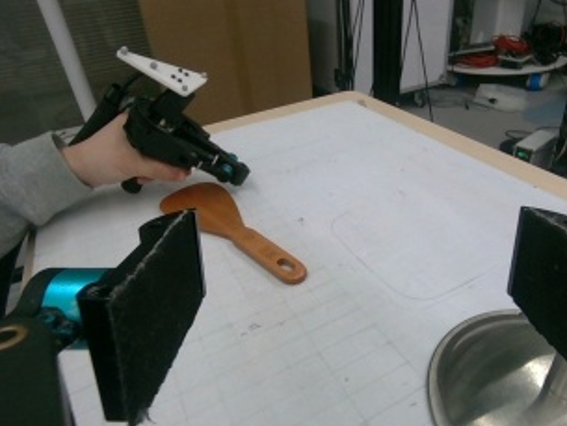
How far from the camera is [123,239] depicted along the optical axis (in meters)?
0.441

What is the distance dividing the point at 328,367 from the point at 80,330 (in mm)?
230

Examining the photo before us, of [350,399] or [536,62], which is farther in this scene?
[536,62]

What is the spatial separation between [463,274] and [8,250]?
1.491ft

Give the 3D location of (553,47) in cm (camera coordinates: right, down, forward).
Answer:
(190.6, -117.2, 270.7)

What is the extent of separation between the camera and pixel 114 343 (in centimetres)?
6.5

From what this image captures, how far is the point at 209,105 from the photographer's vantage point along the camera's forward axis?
207.5 centimetres

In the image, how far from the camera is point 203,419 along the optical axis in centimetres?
25.4

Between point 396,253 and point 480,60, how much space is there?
286.8cm

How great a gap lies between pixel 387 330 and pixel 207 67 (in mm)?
1916

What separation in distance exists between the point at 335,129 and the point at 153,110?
294 mm

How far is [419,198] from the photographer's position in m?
0.435

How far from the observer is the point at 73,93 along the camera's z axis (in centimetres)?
266.7

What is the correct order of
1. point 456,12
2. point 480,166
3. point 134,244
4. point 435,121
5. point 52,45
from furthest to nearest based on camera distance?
point 456,12
point 52,45
point 435,121
point 480,166
point 134,244

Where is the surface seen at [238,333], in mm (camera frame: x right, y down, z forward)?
(-33, 91, 308)

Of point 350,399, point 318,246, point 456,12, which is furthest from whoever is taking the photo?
point 456,12

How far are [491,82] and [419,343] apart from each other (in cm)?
291.9

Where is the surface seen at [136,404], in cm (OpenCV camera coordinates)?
(-2.5, 3.3, 7.0)

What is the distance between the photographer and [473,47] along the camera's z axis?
278.7cm

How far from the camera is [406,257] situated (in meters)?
0.355

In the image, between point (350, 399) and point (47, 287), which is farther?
point (350, 399)

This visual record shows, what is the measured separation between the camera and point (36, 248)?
44.7cm

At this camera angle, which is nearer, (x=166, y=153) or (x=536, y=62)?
(x=166, y=153)
